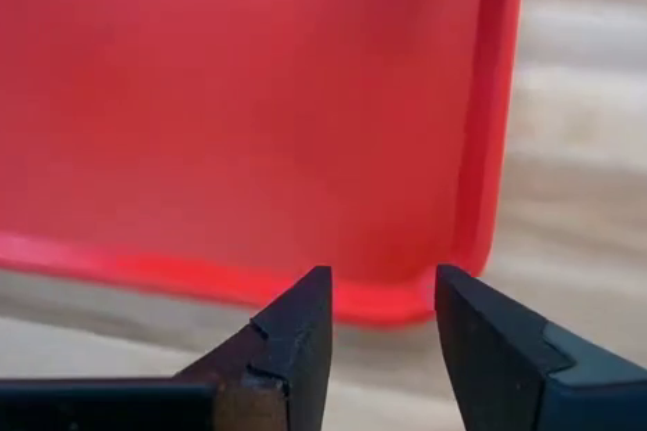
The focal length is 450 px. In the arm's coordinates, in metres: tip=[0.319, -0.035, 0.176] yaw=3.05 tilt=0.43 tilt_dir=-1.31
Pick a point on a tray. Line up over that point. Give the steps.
Tray: pixel (234, 110)
Going straight down, the gripper lands at: (408, 247)
Gap right in the picture ≈ -0.118 m
Gap up in the picture ≈ 0.094 m
Picture right, in the arm's axes = (cos(yaw), sin(yaw)) = (cos(3.05), sin(3.05)) = (-0.996, 0.091)
Picture up, in the arm's axes = (-sin(yaw), cos(yaw)) = (-0.091, -0.996)
Move = gap right × picture right + gap up × picture up = -0.118 × (-0.996, 0.091) + 0.094 × (-0.091, -0.996) = (0.109, -0.104) m
Goal = tip + move = (0.319, -0.035) + (0.109, -0.104) = (0.428, -0.139) m
Length of the move = √(0.109² + (-0.104)²) = 0.151 m
Lined up already (within 0.02 m)? 0.151 ≥ 0.02, so no
